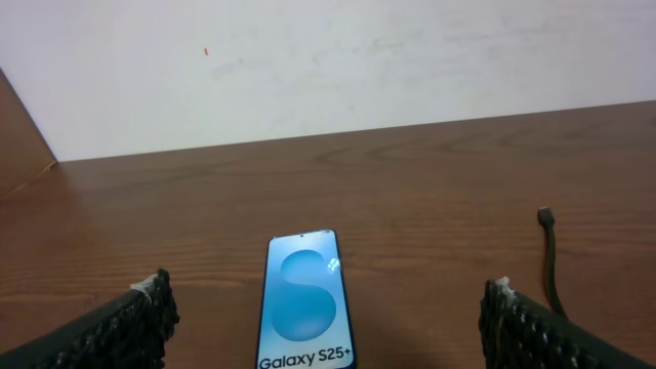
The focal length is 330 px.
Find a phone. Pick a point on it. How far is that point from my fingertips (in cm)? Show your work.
Where the fingertips would meet: at (327, 302), depth ≈ 9.5 cm
Phone: at (305, 332), depth ≈ 26.3 cm
Forward = object depth - fingertip depth = 26.3 - 9.5 = 16.8 cm
Right of the fingertips ≈ -1.9 cm
Down from the fingertips ≈ 8.3 cm
Straight-line distance = sqrt(forward^2 + right^2 + down^2) = sqrt(16.8^2 + (-1.9)^2 + 8.3^2) = 18.8 cm
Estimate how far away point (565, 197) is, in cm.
38.3
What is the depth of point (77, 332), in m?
0.065
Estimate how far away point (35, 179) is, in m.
0.600
